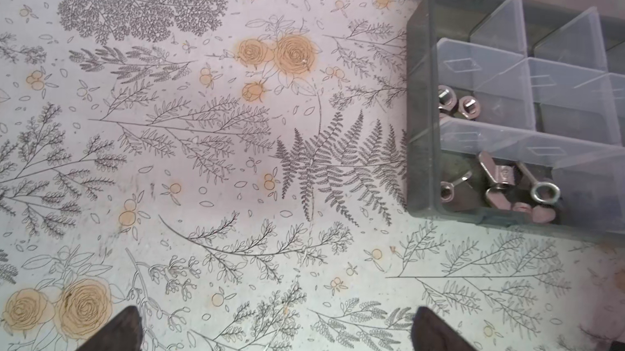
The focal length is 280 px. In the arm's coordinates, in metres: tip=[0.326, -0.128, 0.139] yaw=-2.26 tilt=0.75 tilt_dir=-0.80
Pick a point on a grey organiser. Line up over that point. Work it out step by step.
Grey organiser: pixel (570, 78)
Where the gripper would land: (257, 282)
Offset right in the image ≈ 0.267 m
Offset up in the image ≈ 0.155 m
Image right, in the arm's axes = (cos(yaw), sin(yaw)) = (cos(-2.26), sin(-2.26)) = (-0.636, -0.772)
Image up, in the arm's axes = (-sin(yaw), cos(yaw)) = (0.772, -0.636)
Move = offset right × image right + offset up × image up = 0.267 × (-0.636, -0.772) + 0.155 × (0.772, -0.636) = (-0.050, -0.305) m
New position = tip + move = (0.326, -0.128) + (-0.050, -0.305) = (0.276, -0.433) m
Length of the move = √((-0.050)² + (-0.305)²) = 0.309 m
Lined up already (within 0.02 m)? 0.309 ≥ 0.02, so no
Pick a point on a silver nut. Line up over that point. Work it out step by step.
Silver nut: pixel (469, 108)
Where the gripper would land: (257, 282)
Offset right in the image ≈ 0.203 m
Offset up in the image ≈ 0.147 m
Image right, in the arm's axes = (cos(yaw), sin(yaw)) = (cos(-2.26), sin(-2.26)) = (-0.636, -0.772)
Image up, in the arm's axes = (-sin(yaw), cos(yaw)) = (0.772, -0.636)
Move = offset right × image right + offset up × image up = 0.203 × (-0.636, -0.772) + 0.147 × (0.772, -0.636) = (-0.016, -0.250) m
New position = tip + move = (0.326, -0.128) + (-0.016, -0.250) = (0.310, -0.378) m
Length of the move = √((-0.016)² + (-0.250)²) = 0.251 m
Lined up already (within 0.02 m)? 0.251 ≥ 0.02, so no
